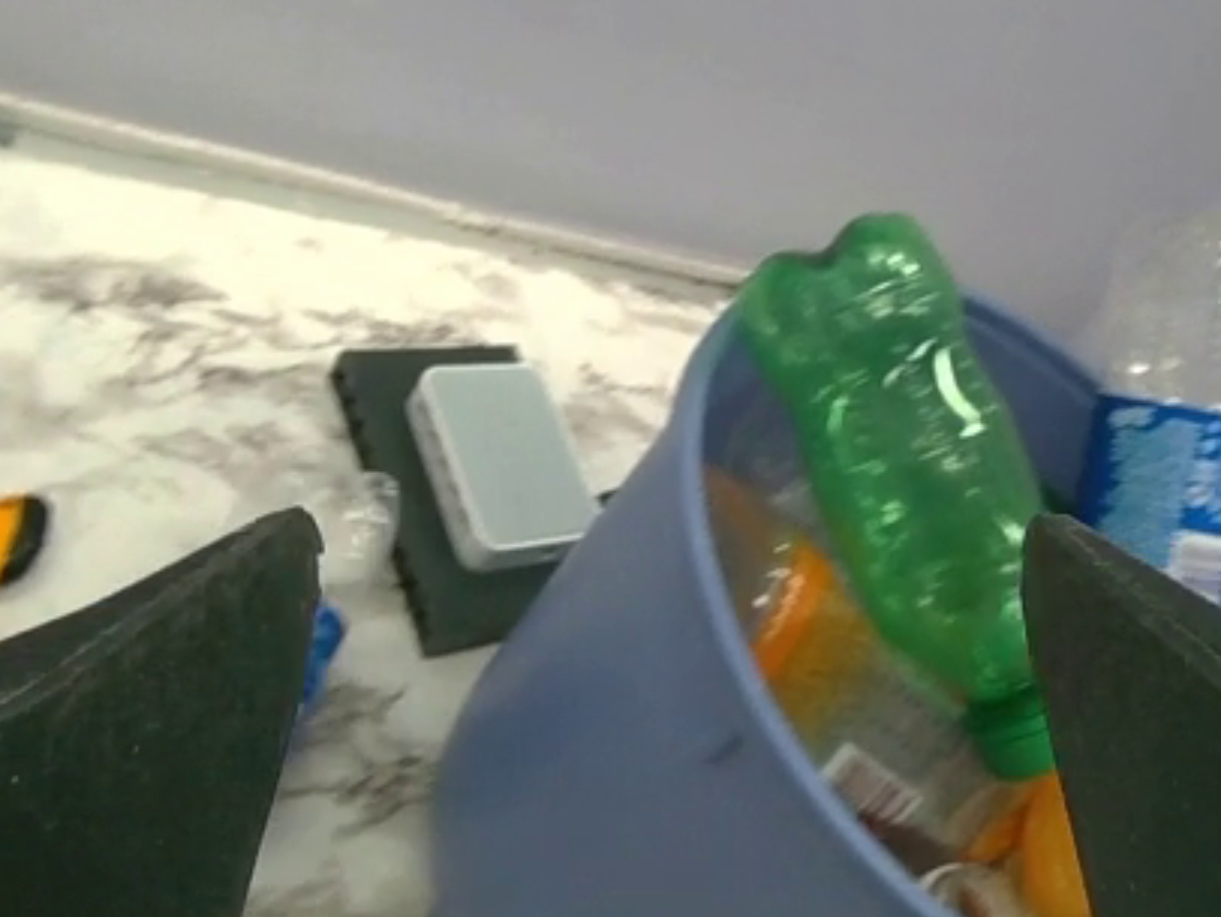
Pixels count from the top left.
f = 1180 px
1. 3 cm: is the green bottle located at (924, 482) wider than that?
Yes.
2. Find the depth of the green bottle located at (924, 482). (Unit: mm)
Approximately 316 mm.
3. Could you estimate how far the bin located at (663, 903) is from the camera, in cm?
Roughly 32.9 cm.
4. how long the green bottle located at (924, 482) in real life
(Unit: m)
About 0.156 m.
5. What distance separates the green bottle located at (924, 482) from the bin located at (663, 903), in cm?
Best guess: 13.9 cm.
